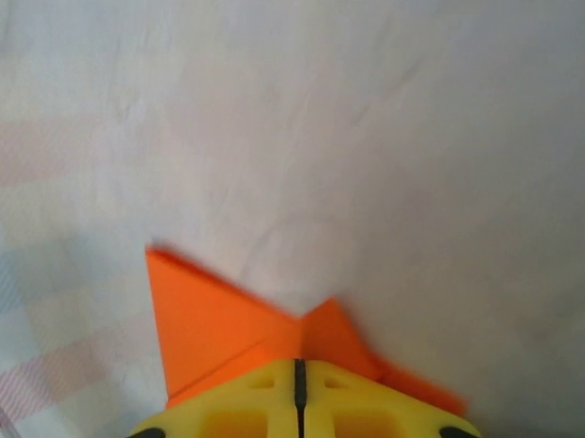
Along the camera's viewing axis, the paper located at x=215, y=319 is 11.2cm out.
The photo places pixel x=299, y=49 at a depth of 7.3cm.
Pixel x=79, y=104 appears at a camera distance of 13.8cm.
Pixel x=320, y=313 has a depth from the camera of 8.5cm.
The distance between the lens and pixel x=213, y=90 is 9.1cm.
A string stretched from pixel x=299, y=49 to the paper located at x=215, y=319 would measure 7.2cm.
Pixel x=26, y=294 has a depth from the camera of 26.6cm.
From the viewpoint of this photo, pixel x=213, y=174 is 9.9cm away.
